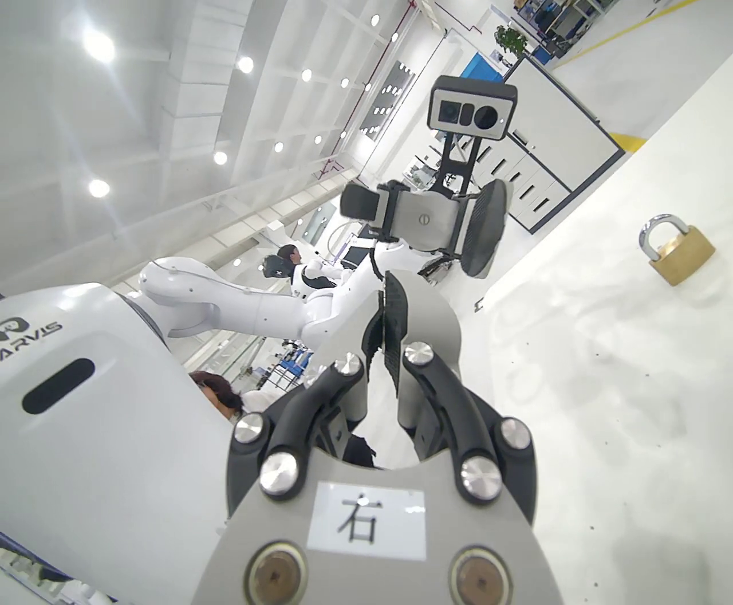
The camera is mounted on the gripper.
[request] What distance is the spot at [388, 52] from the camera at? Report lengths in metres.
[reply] about 5.346 metres
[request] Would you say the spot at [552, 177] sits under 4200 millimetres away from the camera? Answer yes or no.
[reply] yes
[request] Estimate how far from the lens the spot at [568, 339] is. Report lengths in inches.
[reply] about 12.2 inches
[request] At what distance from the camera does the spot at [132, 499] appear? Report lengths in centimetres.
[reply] about 25.2 centimetres
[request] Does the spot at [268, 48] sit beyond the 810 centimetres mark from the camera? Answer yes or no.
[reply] no
